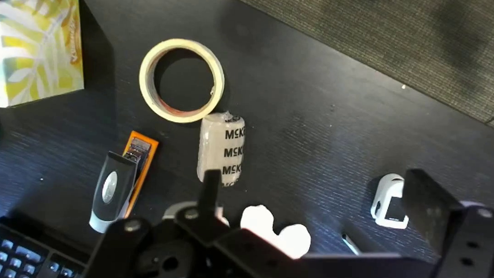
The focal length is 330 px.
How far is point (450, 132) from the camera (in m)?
0.410
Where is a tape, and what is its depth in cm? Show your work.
Pixel: (147, 78)
Endpoints: (150, 49), (212, 110)
Apparent size = √((212 - 150)² + (110 - 49)²) = 87 px
Physical size ≈ 9.4 cm
Depth = focal length × physical size / apparent size = 330 × 9.4 / 87 = 35.7 cm
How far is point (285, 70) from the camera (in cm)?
39.5
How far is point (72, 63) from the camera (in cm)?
37.5
